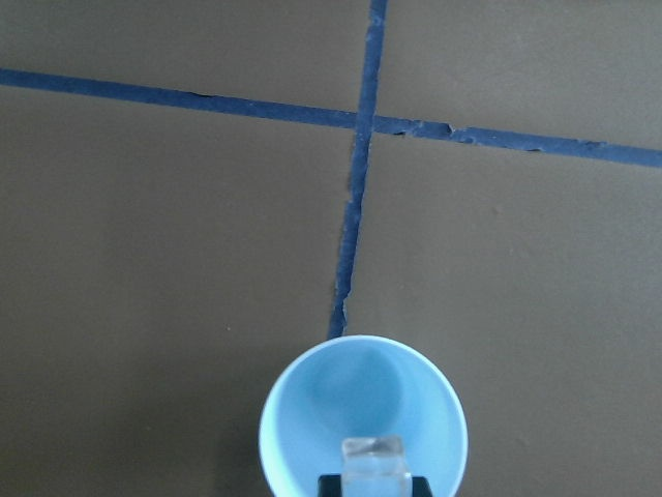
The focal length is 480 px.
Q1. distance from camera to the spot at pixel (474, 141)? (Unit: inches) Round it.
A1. Roughly 11 in

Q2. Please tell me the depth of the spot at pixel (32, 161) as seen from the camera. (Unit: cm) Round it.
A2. Roughly 28 cm

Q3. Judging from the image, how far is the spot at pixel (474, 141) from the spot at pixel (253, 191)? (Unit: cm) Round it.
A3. Roughly 13 cm

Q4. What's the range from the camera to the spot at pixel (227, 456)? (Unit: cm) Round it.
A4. Roughly 26 cm

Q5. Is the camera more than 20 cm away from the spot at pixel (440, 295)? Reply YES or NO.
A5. YES

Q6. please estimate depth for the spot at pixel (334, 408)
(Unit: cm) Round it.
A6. Roughly 26 cm

